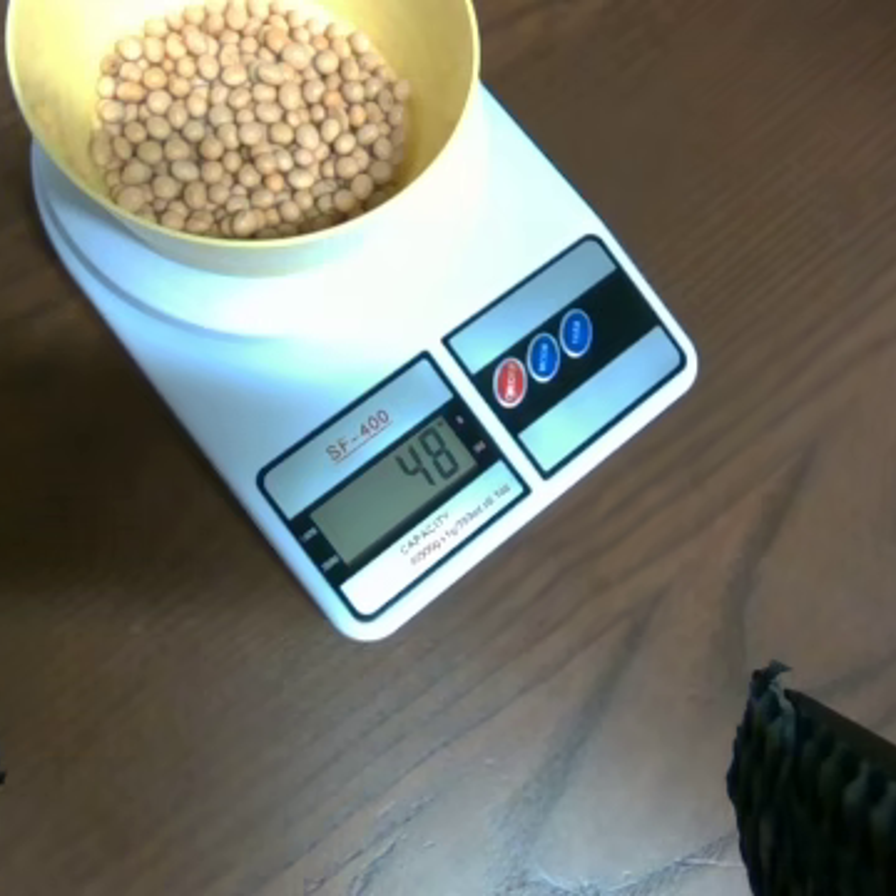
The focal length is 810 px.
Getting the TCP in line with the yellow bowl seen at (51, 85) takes 8.1 cm to the left and 6.6 cm up.
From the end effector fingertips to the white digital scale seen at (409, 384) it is 16.3 cm.
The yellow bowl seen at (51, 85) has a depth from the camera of 20.3 cm.
